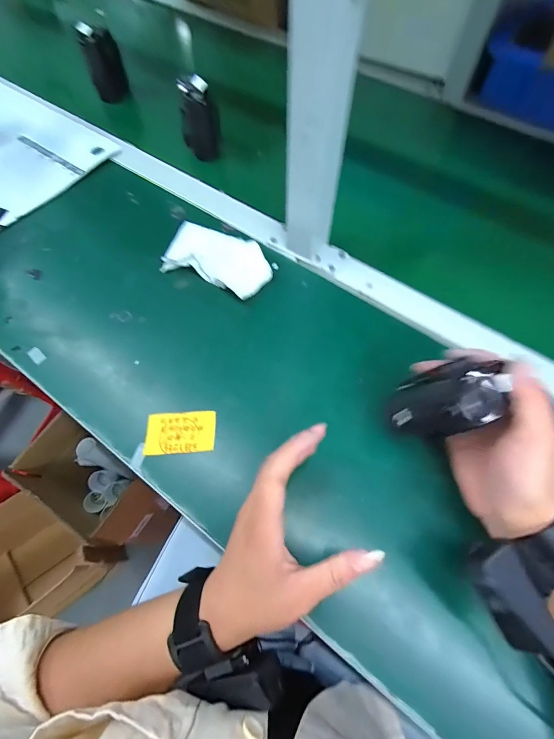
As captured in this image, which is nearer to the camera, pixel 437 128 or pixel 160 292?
pixel 160 292

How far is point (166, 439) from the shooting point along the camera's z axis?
0.336 meters

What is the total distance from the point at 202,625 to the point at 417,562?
0.189 metres

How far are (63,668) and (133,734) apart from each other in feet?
0.335

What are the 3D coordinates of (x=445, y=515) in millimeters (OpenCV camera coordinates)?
(145, 126, 303)

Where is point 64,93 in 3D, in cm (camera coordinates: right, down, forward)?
(-74.3, -96.4, 123.4)

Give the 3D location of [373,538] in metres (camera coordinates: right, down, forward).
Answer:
(0.091, 0.159, 0.330)

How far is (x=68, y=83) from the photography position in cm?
119.6

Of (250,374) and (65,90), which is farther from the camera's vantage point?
(65,90)

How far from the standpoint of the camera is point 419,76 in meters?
0.616

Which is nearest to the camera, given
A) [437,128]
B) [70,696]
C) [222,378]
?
[70,696]

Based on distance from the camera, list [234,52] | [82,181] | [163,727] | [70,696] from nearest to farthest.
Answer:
[163,727]
[70,696]
[82,181]
[234,52]

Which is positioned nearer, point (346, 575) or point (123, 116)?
point (346, 575)

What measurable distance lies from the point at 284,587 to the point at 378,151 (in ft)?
2.209

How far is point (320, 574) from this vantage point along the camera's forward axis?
22.5 centimetres

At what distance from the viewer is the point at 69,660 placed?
10.64 inches

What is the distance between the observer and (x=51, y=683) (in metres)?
0.261

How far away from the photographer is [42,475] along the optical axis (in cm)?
82.1

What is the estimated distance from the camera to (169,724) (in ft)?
0.695

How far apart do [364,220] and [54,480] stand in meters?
0.904

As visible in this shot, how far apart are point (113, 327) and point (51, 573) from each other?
0.944m

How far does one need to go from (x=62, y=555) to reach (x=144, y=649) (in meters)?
0.932

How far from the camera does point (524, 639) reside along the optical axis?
21.7cm
